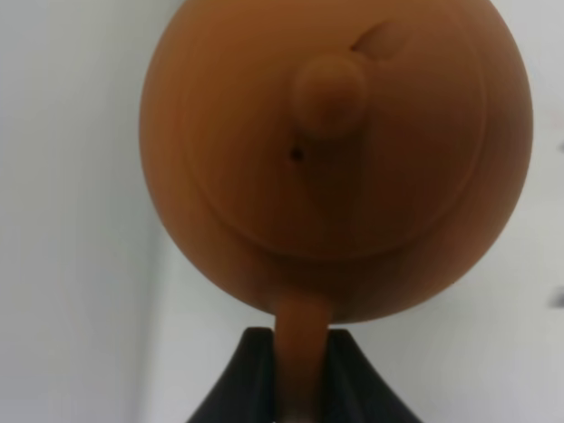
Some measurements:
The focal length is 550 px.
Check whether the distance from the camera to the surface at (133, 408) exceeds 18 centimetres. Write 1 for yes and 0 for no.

1

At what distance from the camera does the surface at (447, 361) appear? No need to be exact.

28 centimetres.

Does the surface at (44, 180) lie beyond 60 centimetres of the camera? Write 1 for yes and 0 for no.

0

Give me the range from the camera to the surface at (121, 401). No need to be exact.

38 centimetres.

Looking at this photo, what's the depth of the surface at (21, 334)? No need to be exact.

37 centimetres.

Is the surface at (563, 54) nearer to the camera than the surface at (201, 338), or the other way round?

The surface at (563, 54).

